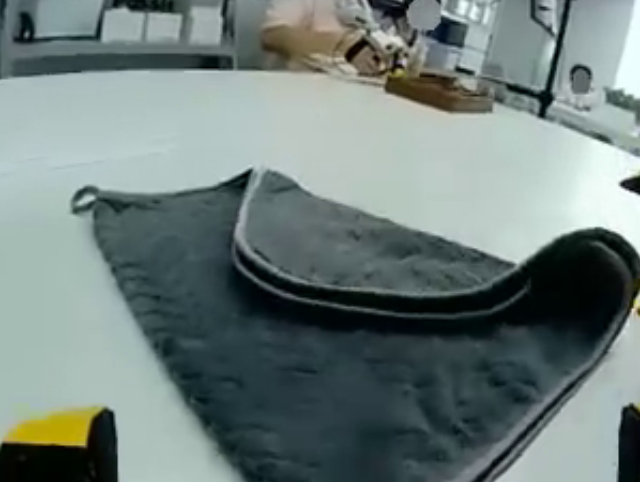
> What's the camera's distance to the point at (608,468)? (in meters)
Roughly 0.204 meters
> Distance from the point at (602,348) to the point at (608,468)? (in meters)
Roughly 0.109 meters
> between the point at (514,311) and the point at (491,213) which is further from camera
The point at (491,213)
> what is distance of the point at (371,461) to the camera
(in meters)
Roughly 0.193 meters
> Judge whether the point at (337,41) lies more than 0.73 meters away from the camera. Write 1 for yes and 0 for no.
1
